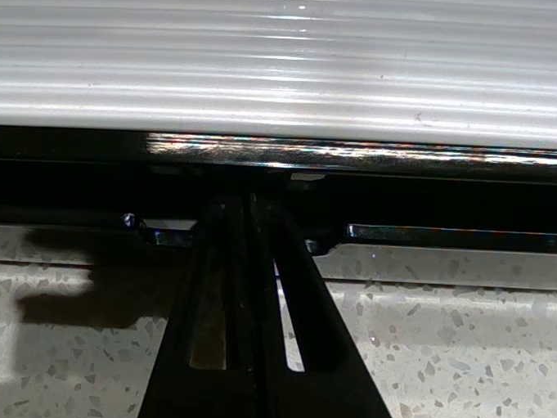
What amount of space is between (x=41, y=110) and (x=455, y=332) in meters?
0.138

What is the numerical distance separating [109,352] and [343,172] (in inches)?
3.72

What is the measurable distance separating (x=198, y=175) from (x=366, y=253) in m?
0.046

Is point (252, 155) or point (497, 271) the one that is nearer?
point (252, 155)

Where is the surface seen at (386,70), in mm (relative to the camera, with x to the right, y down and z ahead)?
(22, -29, 118)

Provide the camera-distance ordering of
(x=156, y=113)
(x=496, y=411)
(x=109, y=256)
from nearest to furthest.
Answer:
(x=156, y=113) < (x=109, y=256) < (x=496, y=411)

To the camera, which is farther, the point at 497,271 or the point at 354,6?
the point at 497,271

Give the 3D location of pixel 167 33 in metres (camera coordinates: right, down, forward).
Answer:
(-0.024, -0.038, 0.113)

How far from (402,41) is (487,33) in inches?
0.76

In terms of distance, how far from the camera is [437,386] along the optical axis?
16.8 cm

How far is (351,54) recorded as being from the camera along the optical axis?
4.67 inches

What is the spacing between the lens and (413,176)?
11.2 cm

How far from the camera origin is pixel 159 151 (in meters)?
0.104

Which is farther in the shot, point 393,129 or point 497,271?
point 497,271

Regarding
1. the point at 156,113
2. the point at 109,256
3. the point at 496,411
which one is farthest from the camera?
the point at 496,411

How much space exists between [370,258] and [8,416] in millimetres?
114

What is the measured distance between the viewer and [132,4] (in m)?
0.115

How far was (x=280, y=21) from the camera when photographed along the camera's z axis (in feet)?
0.389

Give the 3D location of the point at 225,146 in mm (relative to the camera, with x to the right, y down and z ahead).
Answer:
(-11, -13, 107)

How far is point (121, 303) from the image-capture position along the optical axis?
0.529 feet

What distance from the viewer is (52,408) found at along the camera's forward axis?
148 millimetres

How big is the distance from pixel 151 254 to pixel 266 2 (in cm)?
6.7

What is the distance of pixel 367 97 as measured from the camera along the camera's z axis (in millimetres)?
116
